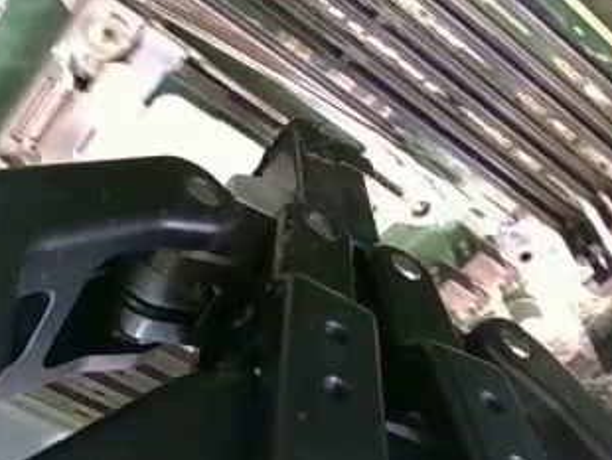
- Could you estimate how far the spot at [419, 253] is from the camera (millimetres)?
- About 194 millimetres
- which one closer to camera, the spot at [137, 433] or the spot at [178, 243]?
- The spot at [137, 433]
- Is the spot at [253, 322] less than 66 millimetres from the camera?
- No
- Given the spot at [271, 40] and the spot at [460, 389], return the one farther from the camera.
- The spot at [271, 40]
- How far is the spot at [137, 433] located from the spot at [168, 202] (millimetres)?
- About 38 millimetres
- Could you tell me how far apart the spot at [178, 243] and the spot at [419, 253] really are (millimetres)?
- About 101 millimetres
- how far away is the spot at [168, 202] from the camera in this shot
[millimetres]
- About 103 millimetres
